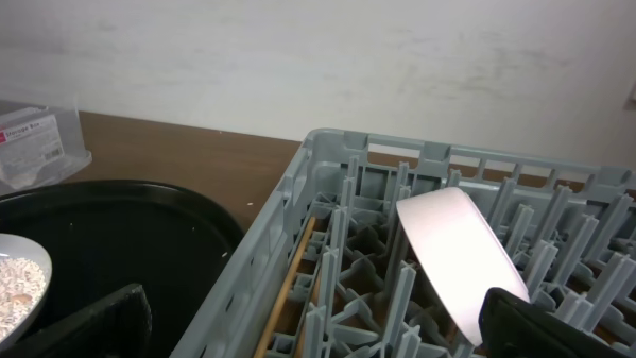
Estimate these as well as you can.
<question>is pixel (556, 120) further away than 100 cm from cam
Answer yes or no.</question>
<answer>no</answer>
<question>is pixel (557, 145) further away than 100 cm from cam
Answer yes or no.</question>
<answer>no</answer>
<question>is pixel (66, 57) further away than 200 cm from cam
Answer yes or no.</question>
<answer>no</answer>
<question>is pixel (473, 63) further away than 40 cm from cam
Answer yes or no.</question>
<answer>yes</answer>
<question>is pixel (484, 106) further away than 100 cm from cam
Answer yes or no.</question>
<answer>no</answer>
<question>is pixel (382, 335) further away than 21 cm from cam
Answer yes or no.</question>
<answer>yes</answer>
